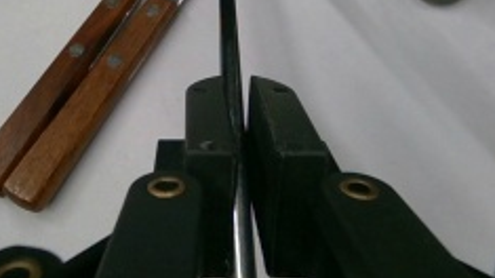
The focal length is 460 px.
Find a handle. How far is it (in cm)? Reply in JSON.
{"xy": [38, 175], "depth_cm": 15.5}
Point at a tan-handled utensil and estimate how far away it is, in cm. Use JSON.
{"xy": [32, 114], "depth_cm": 16.9}
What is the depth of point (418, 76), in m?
0.170
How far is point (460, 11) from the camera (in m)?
0.182
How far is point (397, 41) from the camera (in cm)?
17.9
